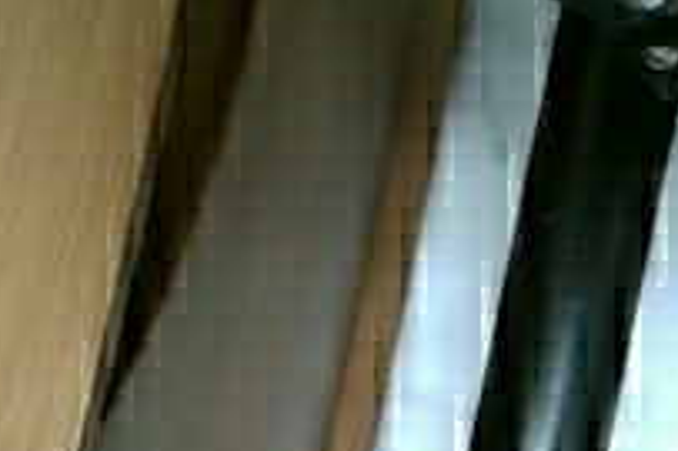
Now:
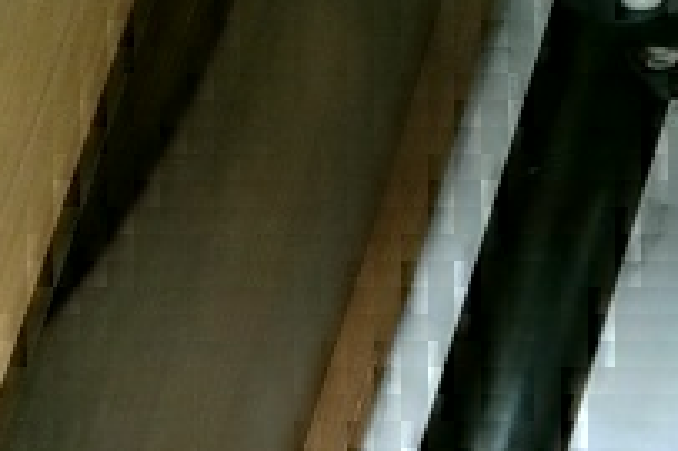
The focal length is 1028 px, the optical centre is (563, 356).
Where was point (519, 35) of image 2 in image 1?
[494, 47]
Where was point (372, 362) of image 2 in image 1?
[379, 384]
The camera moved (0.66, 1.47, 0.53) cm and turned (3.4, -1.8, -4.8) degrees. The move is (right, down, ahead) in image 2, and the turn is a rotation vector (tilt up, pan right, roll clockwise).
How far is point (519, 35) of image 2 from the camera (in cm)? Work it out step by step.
Same point in image 1: (494, 47)
Lens distortion: small
With the camera's turn undone = (494, 47) rotated by (-3.4, 1.8, 4.8) degrees = (550, 109)
Shift in y = 109 − 35 = 74 px
Pixels from centre = 109 − 356 = -247 px
Depth = (focal length × move down − pixels from centre × move ahead) / shift = (1028 × 1.47 − (-247) × 0.53) / 74 = (1511.16 − (-130.91)) / 74 = 1642.07 / 74 = 22.2 cm
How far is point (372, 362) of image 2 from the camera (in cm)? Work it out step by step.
Same point in image 1: (379, 384)
Lens distortion: small
With the camera's turn undone = (379, 384) rotated by (-3.4, 1.8, 4.8) degrees = (407, 431)
Shift in y = 431 − 362 = 69 px
Pixels from centre = 431 − 356 = 75 px
Depth = (focal length × move down − pixels from centre × move ahead) / shift = (1028 × 1.47 − 75 × 0.53) / 69 = (1511.16 − 39.75) / 69 = 1471.41 / 69 = 21.3 cm
